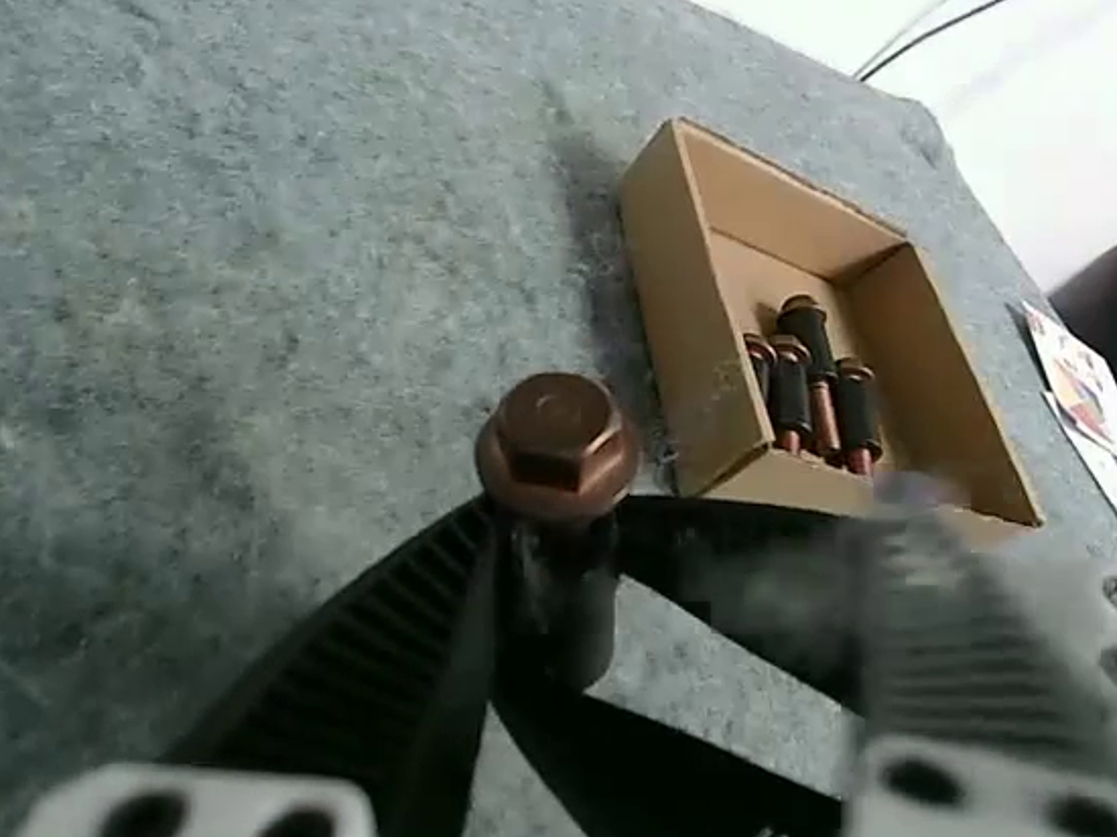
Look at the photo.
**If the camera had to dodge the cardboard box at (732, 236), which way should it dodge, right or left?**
Left

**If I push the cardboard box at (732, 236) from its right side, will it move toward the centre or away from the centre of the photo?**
Toward the centre

